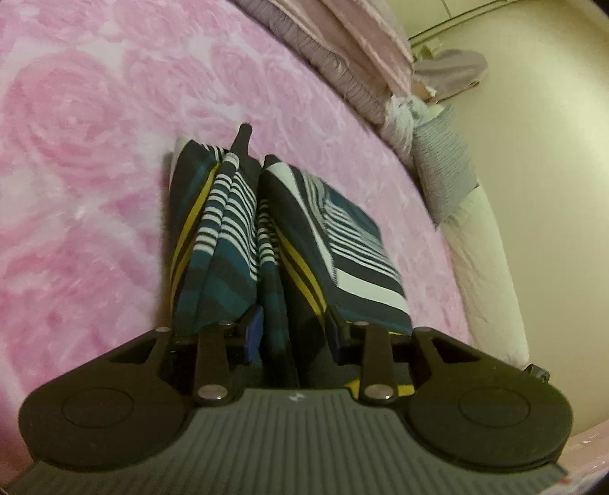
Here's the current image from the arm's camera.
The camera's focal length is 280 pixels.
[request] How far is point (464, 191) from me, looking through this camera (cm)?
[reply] 105.8 cm.
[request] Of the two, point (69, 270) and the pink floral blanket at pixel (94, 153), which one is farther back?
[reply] The pink floral blanket at pixel (94, 153).
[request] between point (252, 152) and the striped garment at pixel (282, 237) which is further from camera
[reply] Point (252, 152).
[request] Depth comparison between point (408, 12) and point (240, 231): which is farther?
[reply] Point (408, 12).
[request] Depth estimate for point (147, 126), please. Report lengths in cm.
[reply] 18.8 cm.
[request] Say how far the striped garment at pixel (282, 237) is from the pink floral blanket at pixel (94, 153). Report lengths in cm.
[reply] 13.6 cm.
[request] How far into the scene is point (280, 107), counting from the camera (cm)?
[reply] 39.2 cm.
